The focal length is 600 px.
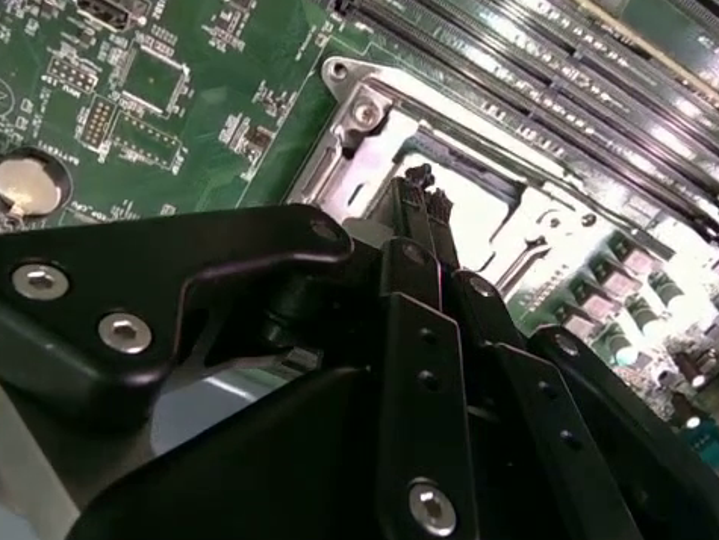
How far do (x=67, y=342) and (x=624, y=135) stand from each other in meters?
0.16

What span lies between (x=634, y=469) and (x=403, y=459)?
1.97 inches

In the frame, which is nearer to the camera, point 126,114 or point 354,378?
point 354,378

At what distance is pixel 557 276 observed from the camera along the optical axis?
0.679 feet

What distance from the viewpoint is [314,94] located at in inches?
6.84

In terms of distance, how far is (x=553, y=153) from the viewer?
181 mm

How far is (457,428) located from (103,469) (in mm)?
43

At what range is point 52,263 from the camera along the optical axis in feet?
0.25

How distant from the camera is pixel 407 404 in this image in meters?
0.08

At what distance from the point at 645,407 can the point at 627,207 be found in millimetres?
101

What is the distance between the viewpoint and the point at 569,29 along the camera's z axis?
160 mm

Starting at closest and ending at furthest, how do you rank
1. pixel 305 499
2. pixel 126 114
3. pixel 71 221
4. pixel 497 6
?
pixel 305 499 → pixel 497 6 → pixel 126 114 → pixel 71 221

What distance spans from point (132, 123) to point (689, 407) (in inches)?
8.86

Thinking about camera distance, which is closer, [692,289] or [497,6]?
[497,6]

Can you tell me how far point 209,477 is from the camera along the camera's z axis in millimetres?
66

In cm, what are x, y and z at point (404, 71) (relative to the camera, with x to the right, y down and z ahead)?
(1.3, -5.7, 16.9)

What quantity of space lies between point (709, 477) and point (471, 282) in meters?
0.06

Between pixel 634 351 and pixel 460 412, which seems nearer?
pixel 460 412

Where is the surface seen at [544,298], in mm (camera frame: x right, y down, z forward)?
(65, 10, 212)

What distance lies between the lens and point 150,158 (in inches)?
7.26

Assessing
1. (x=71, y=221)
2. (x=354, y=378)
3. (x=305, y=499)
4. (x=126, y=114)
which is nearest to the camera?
(x=305, y=499)

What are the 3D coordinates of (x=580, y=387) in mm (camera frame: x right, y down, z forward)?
(40, 21, 110)

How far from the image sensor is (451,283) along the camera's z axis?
129 millimetres
